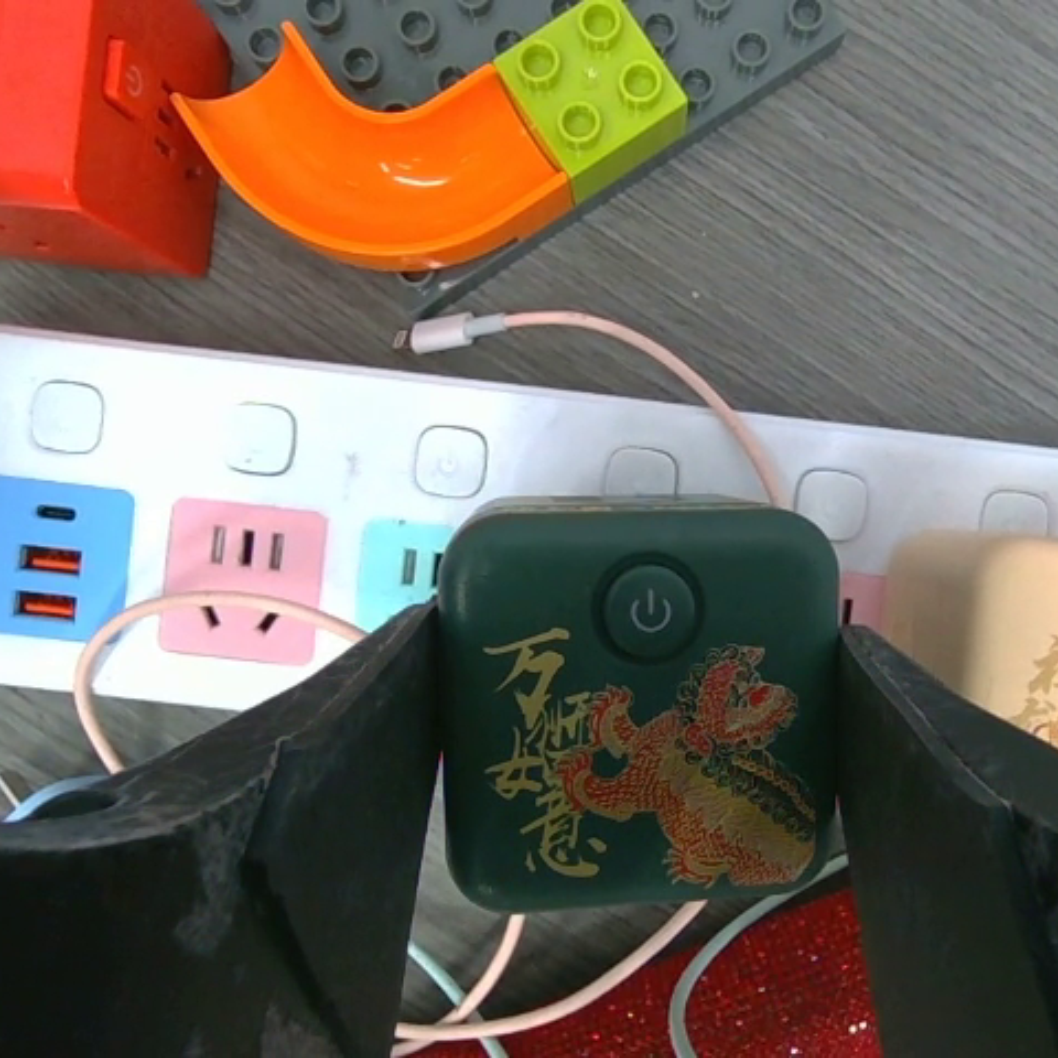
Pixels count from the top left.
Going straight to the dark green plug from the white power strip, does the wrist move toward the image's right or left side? right
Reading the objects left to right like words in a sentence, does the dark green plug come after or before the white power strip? after
